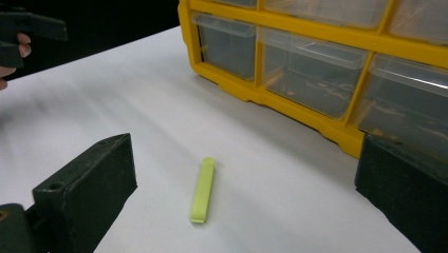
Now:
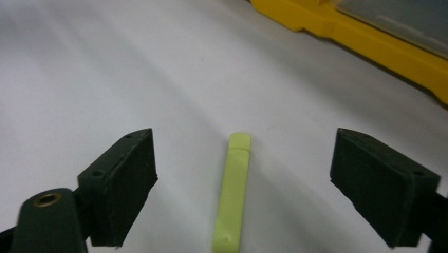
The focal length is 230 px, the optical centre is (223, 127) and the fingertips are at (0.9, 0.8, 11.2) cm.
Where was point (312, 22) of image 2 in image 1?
[253, 96]
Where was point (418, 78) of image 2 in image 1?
[312, 125]
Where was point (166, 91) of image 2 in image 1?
[163, 138]
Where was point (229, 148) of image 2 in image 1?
[202, 167]
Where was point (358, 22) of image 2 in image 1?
[278, 96]
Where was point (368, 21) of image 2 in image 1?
[282, 95]
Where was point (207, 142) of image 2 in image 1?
[189, 166]
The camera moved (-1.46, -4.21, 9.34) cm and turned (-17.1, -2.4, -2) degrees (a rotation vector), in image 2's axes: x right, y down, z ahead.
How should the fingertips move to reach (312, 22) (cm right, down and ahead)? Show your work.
Same point in image 1: (253, 96)
Lens distortion: small
With the camera's turn undone = (253, 96) rotated by (17.1, 2.4, 2) degrees = (269, 22)
Parallax in x = 269 − 312 = -43 px
Pixels from centre = 269 − 223 = 46 px
Depth = (focal length × move right − pixels from centre × move ahead) ÷ parallax = (230 × (-1.46) − 46 × 9.34) ÷ (-43) = (-335.8 − 429.64) ÷ (-43) = -765.44 ÷ (-43) = 17.8 cm
Right of the camera = (x − centre x) × depth ÷ focal length = (312 − 223) × 17.8 ÷ 230 = 6.9 cm
Down from the camera = (y − centre y) × depth ÷ focal length = (22 − 127) × 17.8 ÷ 230 = -8.1 cm
From the fingertips = (right, down, depth) − fingertips = (6.9, -8.1, 17.8) − (0.9, 0.8, 11.2) = (6.0, -8.9, 6.6) cm
Is that point where the fingertips would close? no
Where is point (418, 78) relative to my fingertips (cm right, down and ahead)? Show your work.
Same point in image 1: (312, 125)
Lens distortion: small
With the camera's turn undone = (312, 125) rotated by (17.1, 2.4, 2) degrees = (329, 57)
Parallax in x = 329 − 418 = -89 px
Pixels from centre = 329 − 223 = 106 px
Depth = (focal length × move right − pixels from centre × move ahead) ÷ parallax = (230 × (-1.46) − 106 × 9.34) ÷ (-89) = (-335.8 − 990.04) ÷ (-89) = -1325.84 ÷ (-89) = 14.9 cm
Right of the camera ≈ 12.8 cm
Down from the camera ≈ -3.2 cm
From the fingertips = (right, down, depth) − fingertips = (12.8, -3.2, 14.9) − (0.9, 0.8, 11.2) = (11.9, -4.0, 3.7) cm
Is that point where the fingertips would close? no
